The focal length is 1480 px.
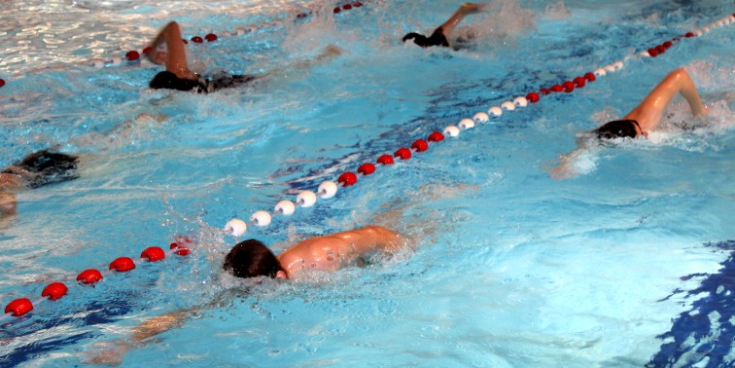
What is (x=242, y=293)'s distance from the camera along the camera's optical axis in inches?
252

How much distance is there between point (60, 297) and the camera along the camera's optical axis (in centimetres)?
665

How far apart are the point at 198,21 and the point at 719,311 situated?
1315 centimetres

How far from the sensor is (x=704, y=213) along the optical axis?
8.21 meters

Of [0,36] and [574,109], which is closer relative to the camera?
[574,109]

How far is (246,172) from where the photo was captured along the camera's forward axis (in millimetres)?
10078

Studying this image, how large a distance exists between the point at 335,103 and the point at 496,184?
131 inches

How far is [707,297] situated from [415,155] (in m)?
4.13

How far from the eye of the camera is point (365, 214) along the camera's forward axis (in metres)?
8.59

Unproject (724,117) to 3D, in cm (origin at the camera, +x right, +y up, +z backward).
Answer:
(256, 48, -1061)

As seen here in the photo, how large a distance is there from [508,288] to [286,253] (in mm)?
1034

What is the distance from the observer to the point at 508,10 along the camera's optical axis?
1697cm

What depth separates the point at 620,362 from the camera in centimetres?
561

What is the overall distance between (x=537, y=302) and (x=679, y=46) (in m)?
9.26

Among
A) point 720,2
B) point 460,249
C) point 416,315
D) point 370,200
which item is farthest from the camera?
point 720,2

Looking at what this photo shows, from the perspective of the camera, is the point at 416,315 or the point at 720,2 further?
the point at 720,2

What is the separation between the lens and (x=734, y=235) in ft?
25.0

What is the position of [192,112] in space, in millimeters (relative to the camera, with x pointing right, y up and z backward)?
(-1414, 576, -11922)

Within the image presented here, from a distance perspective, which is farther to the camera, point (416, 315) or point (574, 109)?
point (574, 109)

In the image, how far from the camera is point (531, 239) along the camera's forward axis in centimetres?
776

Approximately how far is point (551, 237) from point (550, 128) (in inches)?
134

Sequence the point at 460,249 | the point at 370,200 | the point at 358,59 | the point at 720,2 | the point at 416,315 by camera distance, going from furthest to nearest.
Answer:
the point at 720,2 → the point at 358,59 → the point at 370,200 → the point at 460,249 → the point at 416,315

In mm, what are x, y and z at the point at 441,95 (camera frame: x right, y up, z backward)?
(645, 763, -12828)
